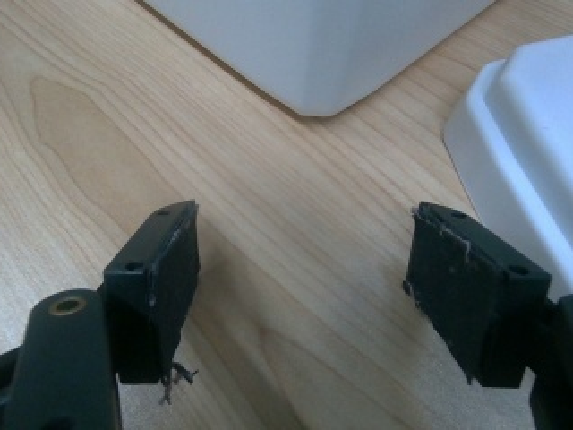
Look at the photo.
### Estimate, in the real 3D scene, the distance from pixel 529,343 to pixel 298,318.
2.0 in

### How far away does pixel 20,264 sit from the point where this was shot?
Somewhere near 4.2 in.

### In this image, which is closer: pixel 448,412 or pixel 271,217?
Pixel 448,412, it seems.

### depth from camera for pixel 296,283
About 4.2 in from the camera.

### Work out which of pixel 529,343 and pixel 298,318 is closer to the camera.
Looks like pixel 529,343.

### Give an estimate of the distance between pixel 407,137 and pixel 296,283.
About 2.6 in, straight-line.

